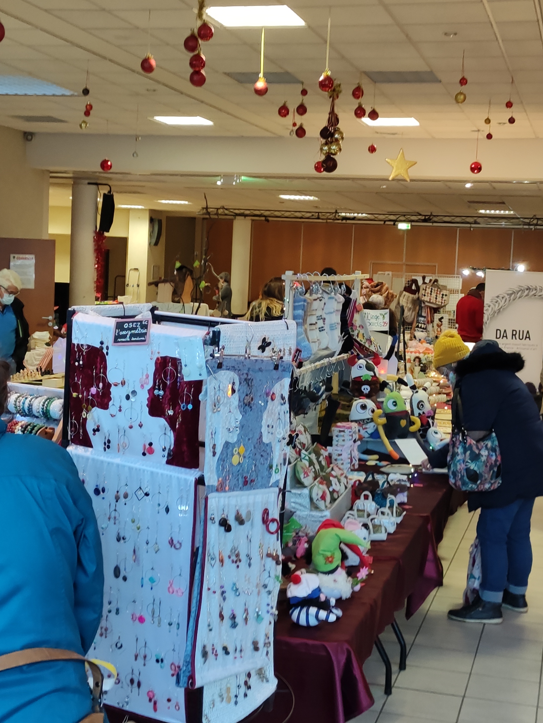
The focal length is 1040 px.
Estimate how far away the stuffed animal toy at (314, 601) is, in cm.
325.6
